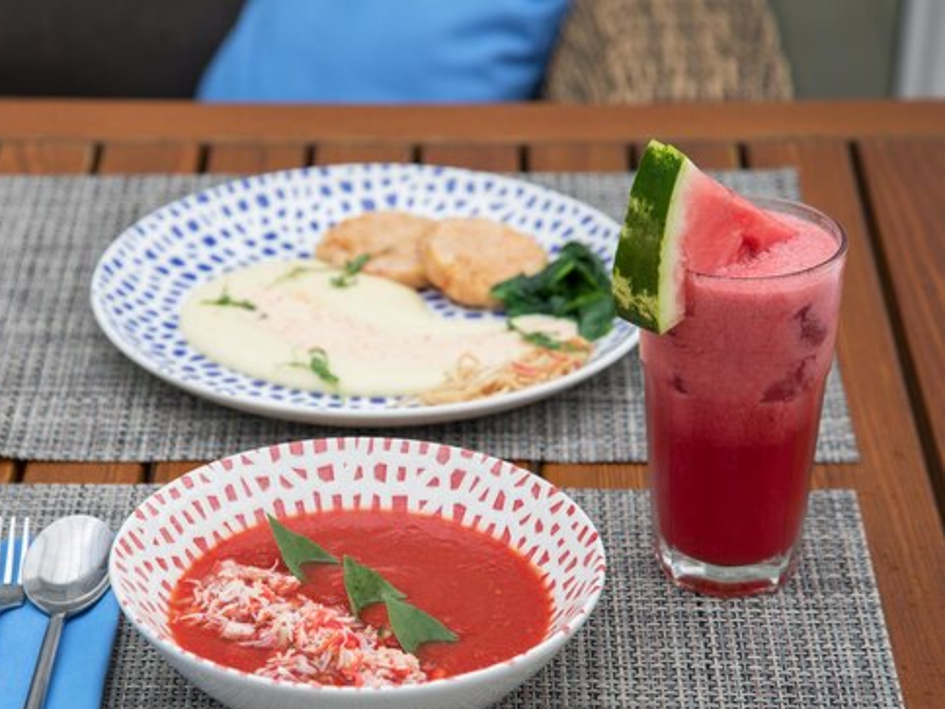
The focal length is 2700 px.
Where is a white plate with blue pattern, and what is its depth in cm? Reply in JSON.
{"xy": [295, 231], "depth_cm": 140.5}
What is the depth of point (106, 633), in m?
1.078
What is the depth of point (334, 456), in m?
1.114
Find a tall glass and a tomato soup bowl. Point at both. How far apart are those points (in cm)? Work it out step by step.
Tall glass: pixel (739, 418), depth: about 106.3 cm
Tomato soup bowl: pixel (356, 489), depth: about 110.9 cm
Offset across the image: about 15.3 cm
Depth offset = 110.9 - 106.3 = 4.6 cm
Straight-line distance = sqrt(offset across the image^2 + depth offset^2) = sqrt(15.3^2 + 4.6^2) = 16.0 cm
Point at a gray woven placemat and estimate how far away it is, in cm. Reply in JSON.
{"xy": [102, 405], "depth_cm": 125.8}
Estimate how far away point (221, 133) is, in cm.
152.6
